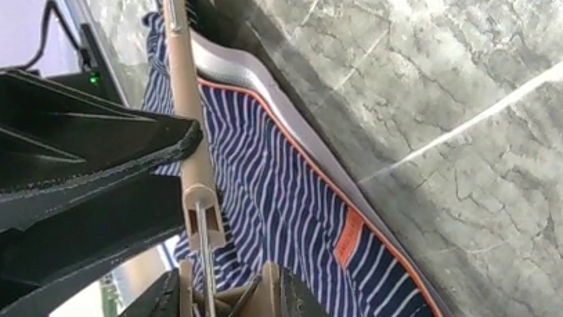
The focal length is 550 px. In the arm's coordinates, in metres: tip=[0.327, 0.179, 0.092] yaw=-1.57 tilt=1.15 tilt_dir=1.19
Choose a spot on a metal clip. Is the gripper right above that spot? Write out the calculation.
Metal clip: at (248, 310)
Going straight down, the gripper lands at: (455, 219)
Offset right in the image ≈ 0.000 m
Offset up in the image ≈ -0.011 m
Image right, in the arm's axes = (cos(yaw), sin(yaw)) = (cos(-1.57), sin(-1.57)) = (0.001, -1.000)
Image up, in the arm's axes = (-sin(yaw), cos(yaw)) = (1.000, 0.001)
Move = offset right × image right + offset up × image up = 0.000 × (0.001, -1.000) + (-0.011) × (1.000, 0.001) = (-0.011, 0.000) m
New position = tip + move = (0.327, 0.179) + (-0.011, 0.000) = (0.316, 0.179) m
Distance to move = √((-0.011)² + 0.000²) = 0.011 m
Lined up (within 0.02 m)? 0.011 < 0.02, so yes
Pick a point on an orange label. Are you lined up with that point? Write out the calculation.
Orange label: at (346, 244)
Going straight down, the gripper lands at: (455, 219)
Offset right in the image ≈ -0.046 m
Offset up in the image ≈ -0.034 m
Image right, in the arm's axes = (cos(yaw), sin(yaw)) = (cos(-1.57), sin(-1.57)) = (0.001, -1.000)
Image up, in the arm's axes = (-sin(yaw), cos(yaw)) = (1.000, 0.001)
Move = offset right × image right + offset up × image up = -0.046 × (0.001, -1.000) + (-0.034) × (1.000, 0.001) = (-0.034, 0.046) m
New position = tip + move = (0.327, 0.179) + (-0.034, 0.046) = (0.293, 0.225) m
Distance to move = √((-0.034)² + 0.046²) = 0.057 m
Lined up (within 0.02 m)? 0.057 ≥ 0.02, so no
